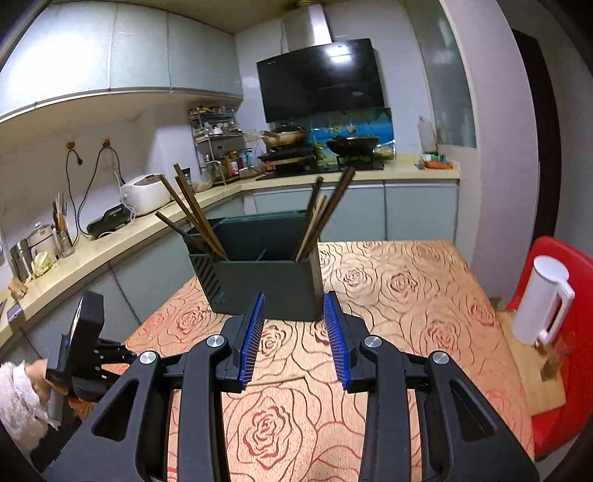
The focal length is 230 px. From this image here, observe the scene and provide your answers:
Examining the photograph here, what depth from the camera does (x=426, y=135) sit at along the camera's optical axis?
1.168 meters

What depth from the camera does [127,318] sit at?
0.636 m

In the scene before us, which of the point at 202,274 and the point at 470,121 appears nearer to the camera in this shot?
the point at 202,274

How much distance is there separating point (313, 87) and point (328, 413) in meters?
1.631

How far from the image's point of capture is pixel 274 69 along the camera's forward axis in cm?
127.8

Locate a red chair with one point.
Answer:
[571, 370]

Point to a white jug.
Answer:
(543, 300)

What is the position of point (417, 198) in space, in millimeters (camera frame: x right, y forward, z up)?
(588, 969, 212)

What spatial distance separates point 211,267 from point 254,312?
10.89 inches

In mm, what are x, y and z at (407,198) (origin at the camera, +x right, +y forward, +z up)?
(543, 989, 215)

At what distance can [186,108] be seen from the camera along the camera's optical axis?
4.119 feet

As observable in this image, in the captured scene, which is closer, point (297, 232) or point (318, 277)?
point (297, 232)

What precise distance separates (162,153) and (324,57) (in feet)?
4.004

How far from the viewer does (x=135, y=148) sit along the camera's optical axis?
1166mm

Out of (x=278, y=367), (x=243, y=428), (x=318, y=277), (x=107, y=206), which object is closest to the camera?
(x=243, y=428)

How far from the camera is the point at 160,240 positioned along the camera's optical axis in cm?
80.6

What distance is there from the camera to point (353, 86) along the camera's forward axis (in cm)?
118.3

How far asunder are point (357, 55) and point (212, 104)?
109.7 cm

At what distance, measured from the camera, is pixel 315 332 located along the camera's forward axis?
328 millimetres
